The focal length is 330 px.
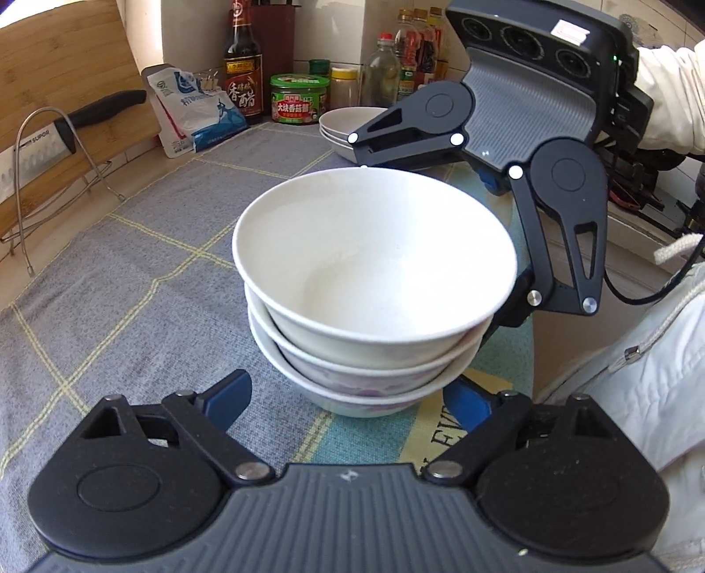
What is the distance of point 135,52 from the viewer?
36.5 centimetres

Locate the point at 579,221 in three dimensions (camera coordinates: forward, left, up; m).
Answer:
(0.122, -0.107, 0.034)

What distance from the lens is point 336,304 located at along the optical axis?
0.158 m

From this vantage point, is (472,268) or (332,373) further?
(472,268)

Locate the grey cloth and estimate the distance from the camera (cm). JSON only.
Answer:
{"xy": [145, 282], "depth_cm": 21.8}

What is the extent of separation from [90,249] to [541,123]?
1.224ft

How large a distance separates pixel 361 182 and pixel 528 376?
0.530ft

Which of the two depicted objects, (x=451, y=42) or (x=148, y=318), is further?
(x=451, y=42)

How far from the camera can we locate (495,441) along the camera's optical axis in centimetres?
7.1

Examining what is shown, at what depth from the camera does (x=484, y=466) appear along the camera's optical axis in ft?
0.208

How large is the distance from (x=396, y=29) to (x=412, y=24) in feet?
0.198

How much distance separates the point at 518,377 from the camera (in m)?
0.189

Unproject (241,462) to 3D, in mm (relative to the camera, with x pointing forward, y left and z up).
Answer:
(62, 23, -36)

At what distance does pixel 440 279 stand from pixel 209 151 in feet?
1.353

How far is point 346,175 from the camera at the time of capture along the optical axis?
0.534 feet

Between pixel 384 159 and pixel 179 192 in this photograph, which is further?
pixel 179 192

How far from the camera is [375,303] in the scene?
0.523ft

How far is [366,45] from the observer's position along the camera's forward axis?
502 mm
